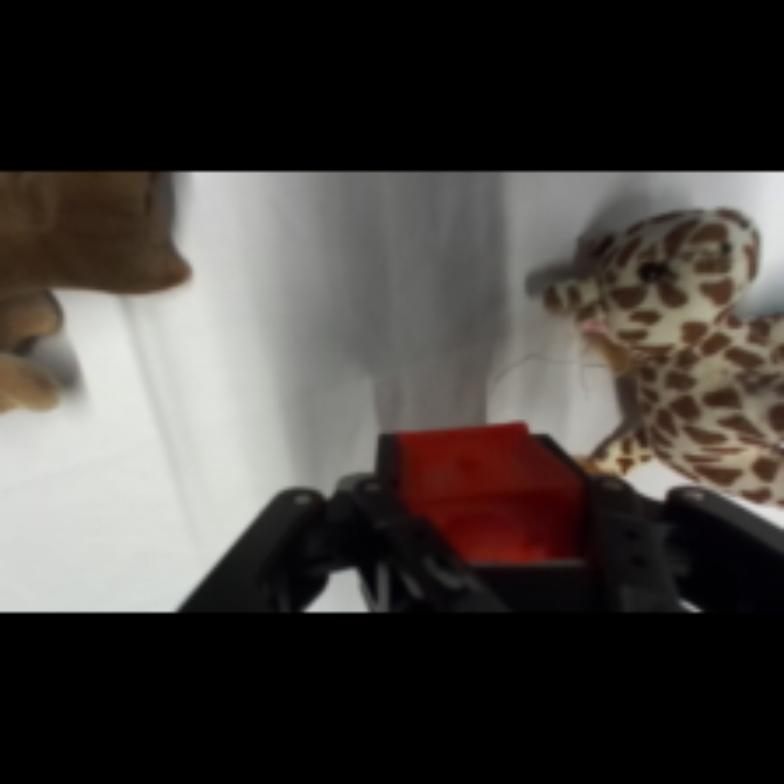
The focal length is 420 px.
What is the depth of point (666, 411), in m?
0.188
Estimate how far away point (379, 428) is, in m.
0.234
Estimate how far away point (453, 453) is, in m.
0.134
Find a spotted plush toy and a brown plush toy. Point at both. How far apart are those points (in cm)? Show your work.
Spotted plush toy: pixel (663, 292), depth ≈ 16.3 cm
Brown plush toy: pixel (106, 232), depth ≈ 16.4 cm
Gap in the image plane ≈ 21.6 cm
Depth gap = 16.4 - 16.3 = 0.1 cm
Total distance = sqrt(gap in the image plane^2 + depth gap^2) = sqrt(21.6^2 + 0.1^2) = 21.6 cm
